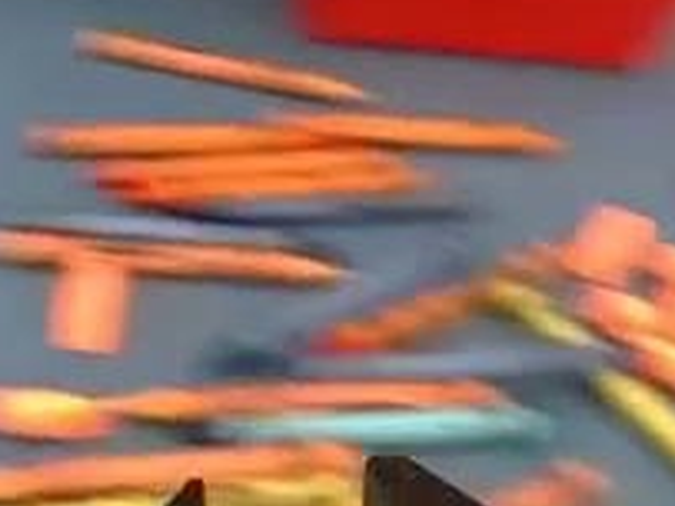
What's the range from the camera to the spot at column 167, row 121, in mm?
The camera is 347 mm from the spot at column 167, row 121.
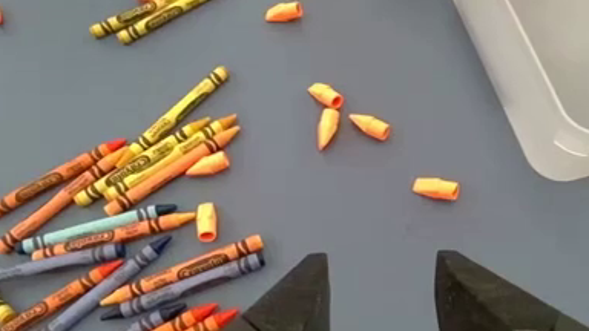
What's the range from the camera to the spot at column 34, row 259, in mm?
The camera is 286 mm from the spot at column 34, row 259.
